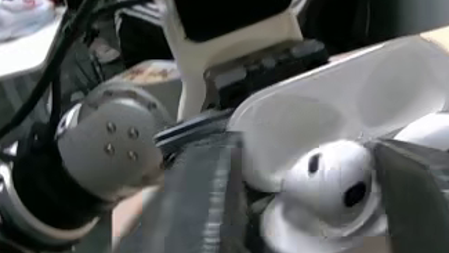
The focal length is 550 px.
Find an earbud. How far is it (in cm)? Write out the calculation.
Position in the image: (332, 181)
Edges: (316, 218), (357, 144)
Size in the image = sqrt((357 - 316)**2 + (218 - 144)**2) = 85 px
Real size ~ 1.8 cm
Distance from the camera = focal length * real size / size in the image = 550 * 1.8 / 85 = 11.6 cm
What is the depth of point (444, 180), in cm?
7.6
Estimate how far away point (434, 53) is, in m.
0.15
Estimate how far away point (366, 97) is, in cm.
15.0
